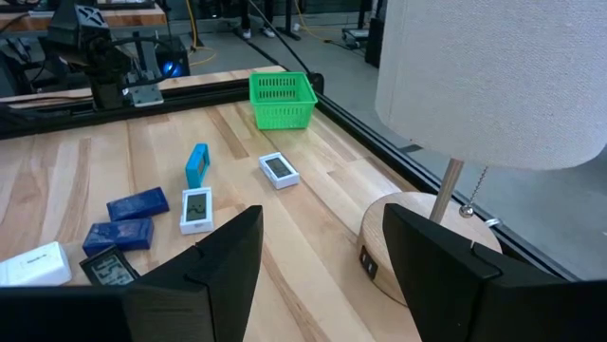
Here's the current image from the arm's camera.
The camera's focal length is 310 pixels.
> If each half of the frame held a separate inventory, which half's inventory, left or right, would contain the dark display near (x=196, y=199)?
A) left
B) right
A
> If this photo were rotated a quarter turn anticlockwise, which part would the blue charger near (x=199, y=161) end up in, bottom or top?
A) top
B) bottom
B
